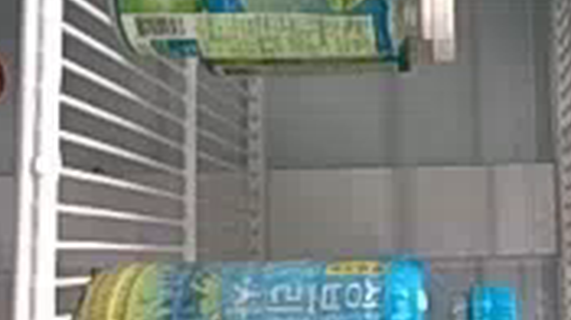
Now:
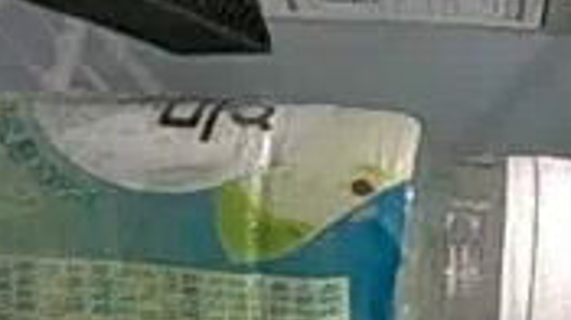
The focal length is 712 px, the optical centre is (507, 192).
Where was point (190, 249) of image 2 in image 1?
[319, 8]
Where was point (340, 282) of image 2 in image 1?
[369, 17]
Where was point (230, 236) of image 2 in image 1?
[332, 3]
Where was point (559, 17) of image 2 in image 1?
out of view
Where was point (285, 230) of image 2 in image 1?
out of view
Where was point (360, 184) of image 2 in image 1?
out of view
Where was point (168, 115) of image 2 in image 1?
out of view
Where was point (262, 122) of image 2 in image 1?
out of view
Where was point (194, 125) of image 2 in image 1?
out of view
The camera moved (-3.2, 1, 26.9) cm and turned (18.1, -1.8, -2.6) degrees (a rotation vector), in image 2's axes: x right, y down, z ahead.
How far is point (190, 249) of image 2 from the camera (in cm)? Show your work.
Same point in image 1: (319, 8)
Lens distortion: small
Without the rotation = (319, 8) rotated by (-18.1, 1.8, 2.6) degrees = (352, 230)
Disparity in x = 352 − 190 = 162 px
Pixels from centre = 352 − 507 = -155 px
Depth = (focal length × move right − pixels from centre × move ahead) ÷ disparity = (712 × (-3.2) − (-155) × 26.9) ÷ 162 = (-2278.4 − (-4169.5)) ÷ 162 = 1891.1 ÷ 162 = 11.7 cm
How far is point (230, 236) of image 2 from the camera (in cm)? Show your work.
Same point in image 1: (332, 3)
Lens distortion: small
Without the rotation = (332, 3) rotated by (-18.1, 1.8, 2.6) degrees = (364, 226)
Disparity in x = 364 − 230 = 134 px
Pixels from centre = 364 − 507 = -143 px
Depth = (focal length × move right − pixels from centre × move ahead) ÷ disparity = (712 × (-3.2) − (-143) × 26.9) ÷ 134 = (-2278.4 − (-3846.7)) ÷ 134 = 1568.3 ÷ 134 = 11.7 cm
